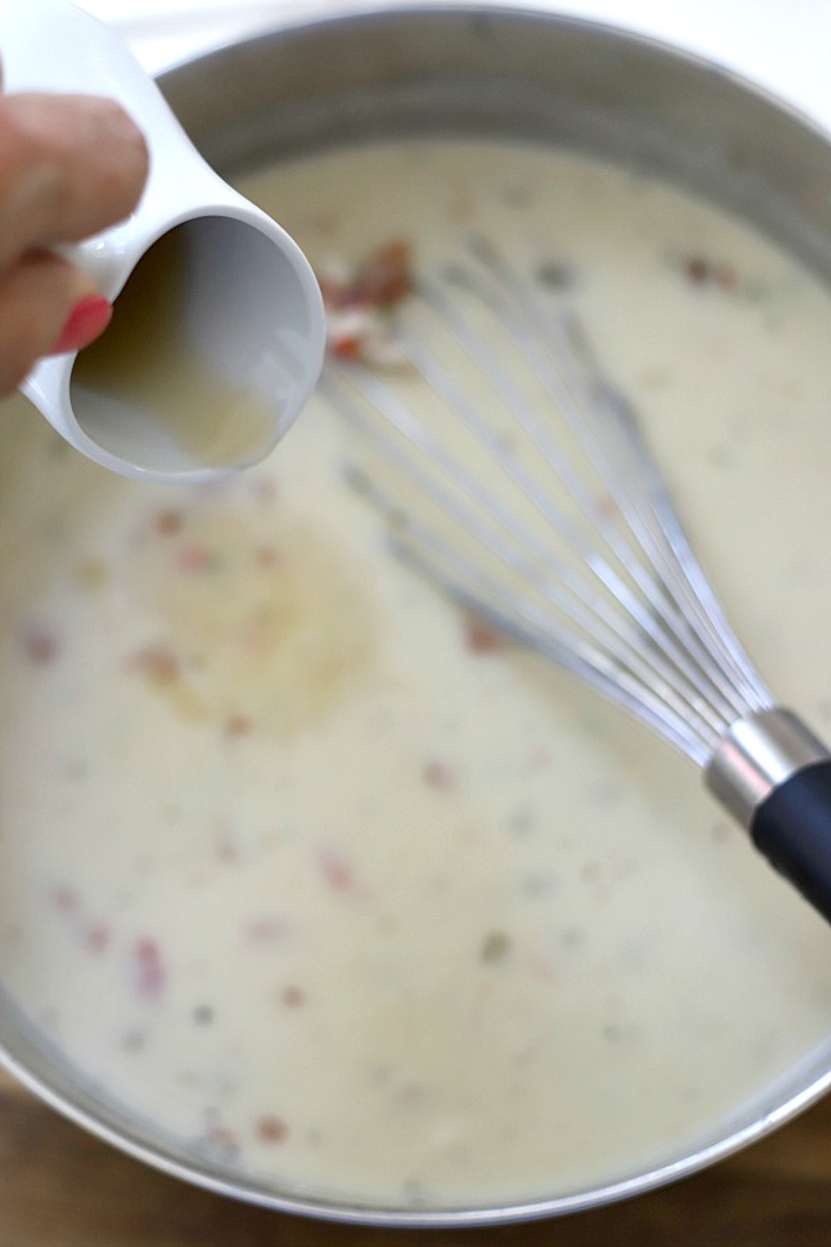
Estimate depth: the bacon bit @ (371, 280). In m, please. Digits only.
0.45
